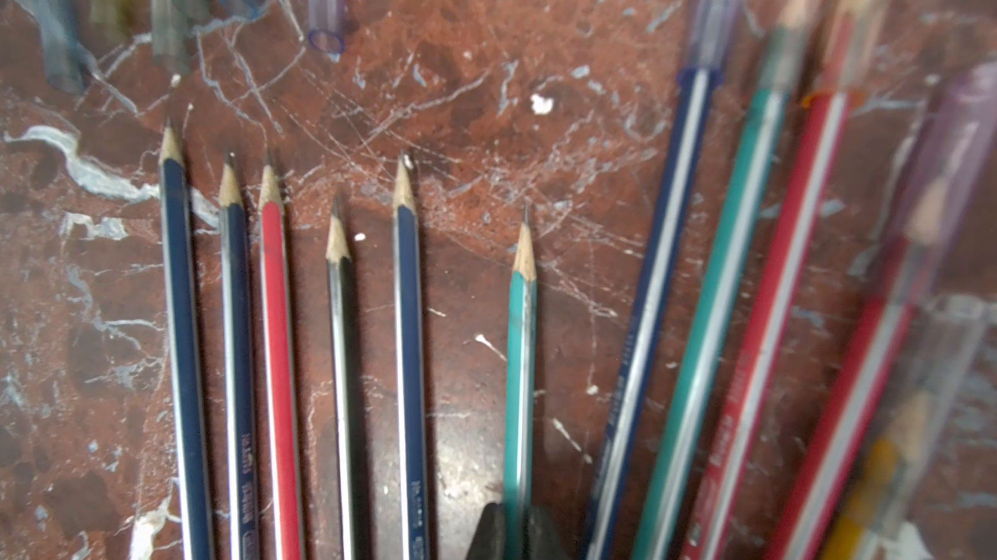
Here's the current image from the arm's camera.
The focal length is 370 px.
The fingertips will meet the bared green pencil @ (522, 374) after a gripper-frame move of 0.2 centimeters right, 3.1 centimeters up and 1.5 centimeters forward.
Measured at the fingertips, my distance to the capped pencil @ (718, 317) is 6.7 centimeters.
